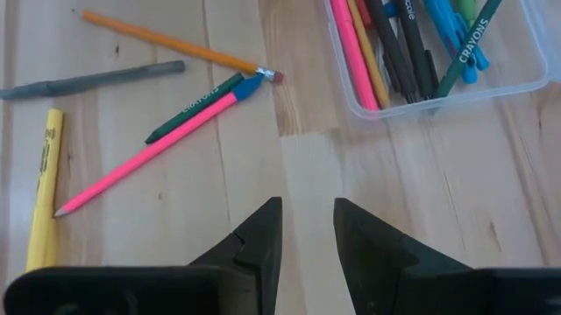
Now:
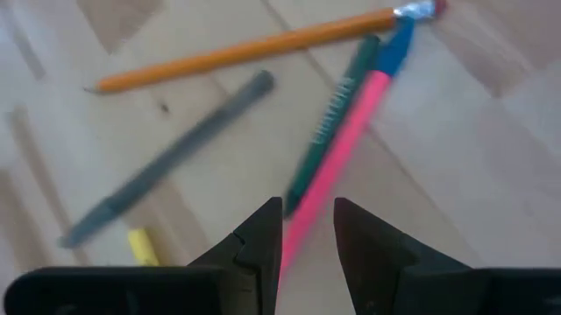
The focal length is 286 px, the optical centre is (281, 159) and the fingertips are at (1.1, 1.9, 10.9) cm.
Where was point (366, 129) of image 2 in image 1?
[214, 118]
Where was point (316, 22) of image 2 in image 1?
[223, 52]
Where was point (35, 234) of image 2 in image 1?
out of view
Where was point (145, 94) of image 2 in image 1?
[110, 36]
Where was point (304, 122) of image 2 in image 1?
[186, 99]
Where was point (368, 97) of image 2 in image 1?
[221, 103]
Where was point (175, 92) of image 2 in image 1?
[128, 44]
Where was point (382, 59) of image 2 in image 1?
[237, 88]
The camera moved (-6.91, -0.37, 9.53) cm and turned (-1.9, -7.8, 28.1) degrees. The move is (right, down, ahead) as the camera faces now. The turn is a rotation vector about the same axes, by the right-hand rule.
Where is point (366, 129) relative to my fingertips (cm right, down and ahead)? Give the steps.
Match in image 1: (214, 118)
Lens distortion: small
With the camera's turn undone = (214, 118) rotated by (1.9, 7.8, -28.1) degrees = (239, 136)
Disparity in x = 239 - 366 = -127 px
Pixels from centre = 239 - 281 = -42 px
Depth = (focal length × move right - pixels from centre × move ahead) / disparity = (286 × (-6.91) - (-42) × 9.53) / (-127) = (-1976.26 - (-400.26)) / (-127) = -1576 / (-127) = 12.4 cm
Right of the camera = (x - centre x) × depth / focal length = (366 - 281) × 12.4 / 286 = 3.7 cm
Down from the camera = (y - centre y) × depth / focal length = (129 - 159) × 12.4 / 286 = -1.3 cm
From the fingertips = (right, down, depth) - fingertips = (3.7, -1.3, 12.4) - (1.1, 1.9, 10.9) = (2.6, -3.2, 1.5) cm
Between the fingers? no
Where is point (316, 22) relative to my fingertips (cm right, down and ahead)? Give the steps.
Match in image 1: (223, 52)
Lens distortion: small
With the camera's turn undone = (223, 52) rotated by (1.9, 7.8, -28.1) degrees = (216, 75)
Disparity in x = 216 - 316 = -100 px
Pixels from centre = 216 - 281 = -65 px
Depth = (focal length × move right - pixels from centre × move ahead) / disparity = (286 × (-6.91) - (-65) × 9.53) / (-100) = (-1976.26 - (-619.45)) / (-100) = -1356.81 / (-100) = 13.6 cm
Right of the camera = (x - centre x) × depth / focal length = (316 - 281) × 13.6 / 286 = 1.7 cm
Down from the camera = (y - centre y) × depth / focal length = (22 - 159) × 13.6 / 286 = -6.5 cm
From the fingertips = (right, down, depth) - fingertips = (1.7, -6.5, 13.6) - (1.1, 1.9, 10.9) = (0.6, -8.4, 2.7) cm
Between the fingers? no
